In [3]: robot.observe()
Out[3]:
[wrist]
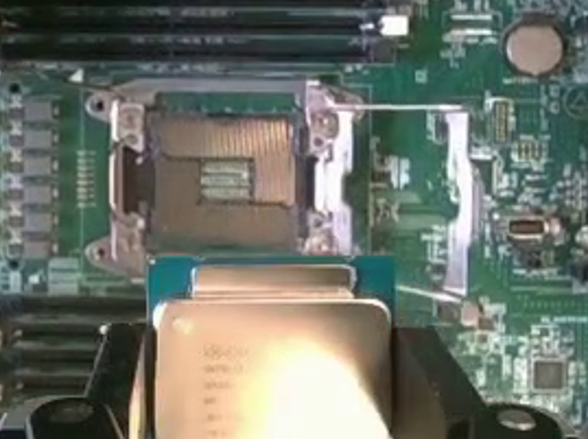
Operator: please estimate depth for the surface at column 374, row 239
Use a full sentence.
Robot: In this image, the depth of the surface at column 374, row 239 is roughly 12.9 inches.
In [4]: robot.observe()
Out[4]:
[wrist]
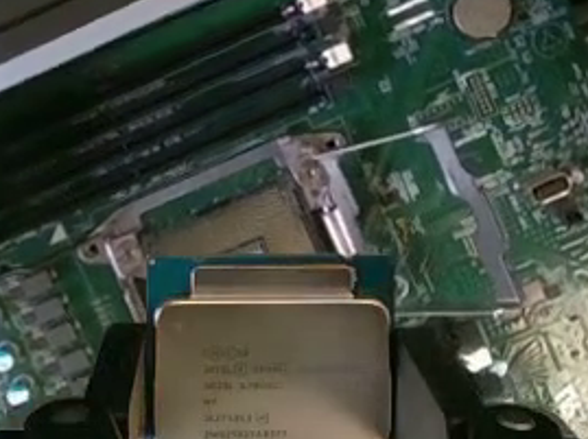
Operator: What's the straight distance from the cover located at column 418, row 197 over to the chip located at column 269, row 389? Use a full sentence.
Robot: The straight-line distance between the cover located at column 418, row 197 and the chip located at column 269, row 389 is 7.0 inches.
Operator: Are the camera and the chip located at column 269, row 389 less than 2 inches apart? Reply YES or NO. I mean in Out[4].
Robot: NO
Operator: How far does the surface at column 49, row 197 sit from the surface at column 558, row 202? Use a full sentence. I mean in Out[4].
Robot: The straight-line distance between the surface at column 558, row 202 and the surface at column 49, row 197 is 7.1 inches.
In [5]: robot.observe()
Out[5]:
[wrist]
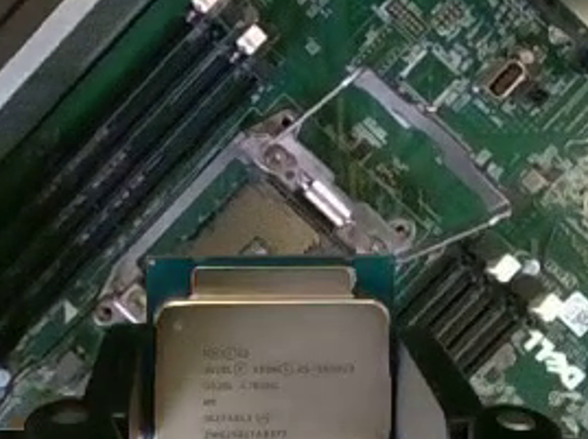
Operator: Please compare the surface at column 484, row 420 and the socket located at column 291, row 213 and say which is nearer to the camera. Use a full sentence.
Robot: Of the surface at column 484, row 420 and the socket located at column 291, row 213, the one in front from the camera's view is the surface at column 484, row 420.
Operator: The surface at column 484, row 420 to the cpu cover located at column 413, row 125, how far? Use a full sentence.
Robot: In the real scene, the surface at column 484, row 420 and the cpu cover located at column 413, row 125 are separated by 7.9 inches, point to point.
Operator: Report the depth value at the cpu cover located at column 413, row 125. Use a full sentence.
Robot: The distance from the camera to the cpu cover located at column 413, row 125 comes out to 12.0 inches.
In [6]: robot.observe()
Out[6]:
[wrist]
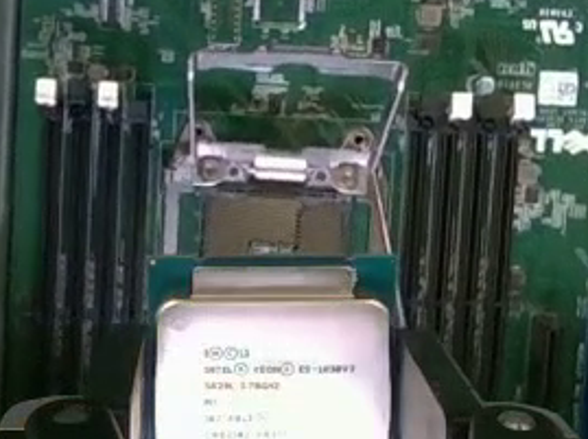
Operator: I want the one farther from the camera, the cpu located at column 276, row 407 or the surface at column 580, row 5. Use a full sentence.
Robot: Out of the cpu located at column 276, row 407 and the surface at column 580, row 5, the one further from the camera is the surface at column 580, row 5.
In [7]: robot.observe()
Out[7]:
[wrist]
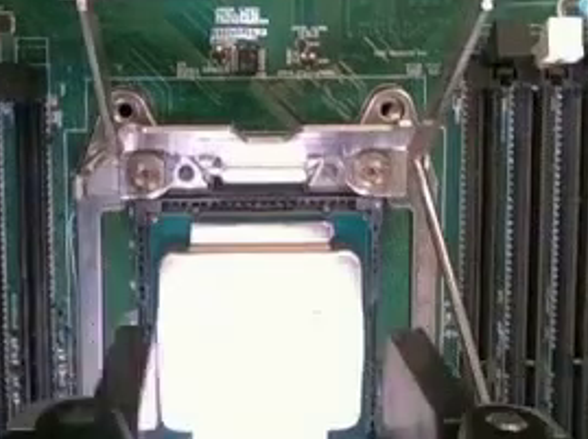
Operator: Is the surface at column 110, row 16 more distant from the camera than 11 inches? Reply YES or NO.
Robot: NO
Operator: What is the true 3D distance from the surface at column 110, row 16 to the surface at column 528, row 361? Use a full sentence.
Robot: The distance separating the surface at column 110, row 16 and the surface at column 528, row 361 is roughly 4.5 inches.
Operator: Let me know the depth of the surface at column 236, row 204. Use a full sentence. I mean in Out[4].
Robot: In camera coordinates, the surface at column 236, row 204 has a depth of 12.0 inches.
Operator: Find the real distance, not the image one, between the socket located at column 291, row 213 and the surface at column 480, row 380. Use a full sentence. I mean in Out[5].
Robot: As the crow flies, the socket located at column 291, row 213 to the surface at column 480, row 380 is 3.6 inches.
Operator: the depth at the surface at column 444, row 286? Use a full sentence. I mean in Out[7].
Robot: The surface at column 444, row 286 lies at roughly 7.4 inches from the camera.
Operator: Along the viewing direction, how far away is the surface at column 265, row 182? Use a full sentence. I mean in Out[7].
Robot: Measured from the camera, the surface at column 265, row 182 is 6.9 inches away.
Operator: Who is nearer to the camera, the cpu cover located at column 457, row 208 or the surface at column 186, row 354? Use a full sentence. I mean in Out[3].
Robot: Of the cpu cover located at column 457, row 208 and the surface at column 186, row 354, the shallower in depth is the surface at column 186, row 354.
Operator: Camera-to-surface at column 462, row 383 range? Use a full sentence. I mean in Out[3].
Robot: The range from the camera to the surface at column 462, row 383 is 5.1 inches.
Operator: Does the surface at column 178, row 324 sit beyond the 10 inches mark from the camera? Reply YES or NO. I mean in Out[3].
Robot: NO
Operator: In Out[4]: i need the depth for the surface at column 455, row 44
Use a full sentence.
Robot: The distance from the camera to the surface at column 455, row 44 comes out to 12.0 inches.
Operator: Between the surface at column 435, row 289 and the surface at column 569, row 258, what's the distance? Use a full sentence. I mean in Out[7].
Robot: Going straight from the surface at column 435, row 289 to the surface at column 569, row 258 covers 1.1 inches.
